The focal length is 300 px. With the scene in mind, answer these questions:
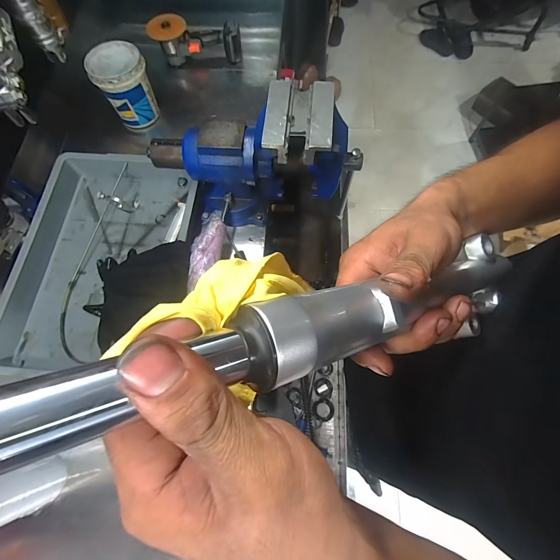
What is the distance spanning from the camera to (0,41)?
0.534 metres

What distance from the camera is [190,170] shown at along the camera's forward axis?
0.572 metres

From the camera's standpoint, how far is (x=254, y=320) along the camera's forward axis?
133mm

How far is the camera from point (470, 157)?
197.4 cm

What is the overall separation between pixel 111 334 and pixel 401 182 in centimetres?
204.8

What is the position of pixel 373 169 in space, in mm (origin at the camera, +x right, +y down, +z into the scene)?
(642, -759, 2056)

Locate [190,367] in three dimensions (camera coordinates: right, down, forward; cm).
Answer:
(-3.0, 2.9, 10.0)

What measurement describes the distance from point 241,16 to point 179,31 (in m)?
0.325

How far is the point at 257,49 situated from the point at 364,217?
0.931 meters

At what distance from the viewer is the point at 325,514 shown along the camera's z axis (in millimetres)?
113

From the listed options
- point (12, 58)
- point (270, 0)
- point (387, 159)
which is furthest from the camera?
point (387, 159)

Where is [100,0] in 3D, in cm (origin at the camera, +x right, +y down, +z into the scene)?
(-56.8, -88.3, 94.5)

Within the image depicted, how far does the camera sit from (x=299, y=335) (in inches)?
5.65

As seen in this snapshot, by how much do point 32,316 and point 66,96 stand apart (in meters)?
0.827

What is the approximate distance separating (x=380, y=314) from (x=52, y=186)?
76.7 centimetres

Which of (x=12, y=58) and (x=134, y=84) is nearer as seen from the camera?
(x=12, y=58)

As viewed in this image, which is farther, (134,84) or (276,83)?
(134,84)

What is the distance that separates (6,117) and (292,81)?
1.221m

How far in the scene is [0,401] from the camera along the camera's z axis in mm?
90

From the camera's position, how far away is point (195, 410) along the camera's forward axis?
9.5 centimetres

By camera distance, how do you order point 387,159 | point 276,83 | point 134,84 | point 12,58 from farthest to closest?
point 387,159
point 134,84
point 12,58
point 276,83

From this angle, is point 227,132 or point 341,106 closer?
point 227,132

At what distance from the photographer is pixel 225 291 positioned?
0.144 metres
